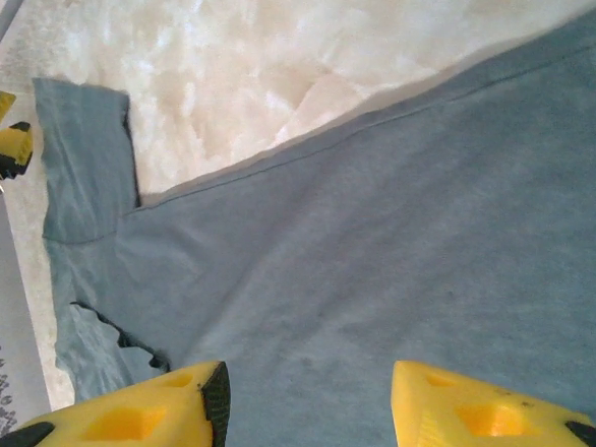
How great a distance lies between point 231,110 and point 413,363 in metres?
0.225

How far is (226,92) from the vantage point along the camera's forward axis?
272mm

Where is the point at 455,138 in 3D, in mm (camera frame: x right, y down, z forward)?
(71, -38, 179)

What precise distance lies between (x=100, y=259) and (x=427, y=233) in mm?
369

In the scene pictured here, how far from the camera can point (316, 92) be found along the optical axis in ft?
0.737

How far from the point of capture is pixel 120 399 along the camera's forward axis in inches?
2.84

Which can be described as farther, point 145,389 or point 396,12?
point 396,12

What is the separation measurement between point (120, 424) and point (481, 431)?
0.065 m

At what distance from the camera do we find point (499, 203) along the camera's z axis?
0.170 metres

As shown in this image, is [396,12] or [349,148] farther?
[349,148]

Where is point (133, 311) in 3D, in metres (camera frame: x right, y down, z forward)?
(-0.164, 0.088, 0.401)

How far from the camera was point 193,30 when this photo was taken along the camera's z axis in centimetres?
28.6

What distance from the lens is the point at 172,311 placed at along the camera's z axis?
35.4cm

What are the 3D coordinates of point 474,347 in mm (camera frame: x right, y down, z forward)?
(83, 59, 185)

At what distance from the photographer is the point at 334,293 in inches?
9.25

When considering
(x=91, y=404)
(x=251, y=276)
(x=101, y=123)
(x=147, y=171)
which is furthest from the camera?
(x=101, y=123)

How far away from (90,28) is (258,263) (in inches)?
11.52

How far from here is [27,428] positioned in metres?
0.064

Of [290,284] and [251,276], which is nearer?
[290,284]

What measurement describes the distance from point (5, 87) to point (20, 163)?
16.5 centimetres

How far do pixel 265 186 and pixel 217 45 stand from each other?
4.07 inches

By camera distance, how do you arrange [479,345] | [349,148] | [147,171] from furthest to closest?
[147,171] > [349,148] > [479,345]

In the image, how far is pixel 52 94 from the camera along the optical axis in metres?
0.457
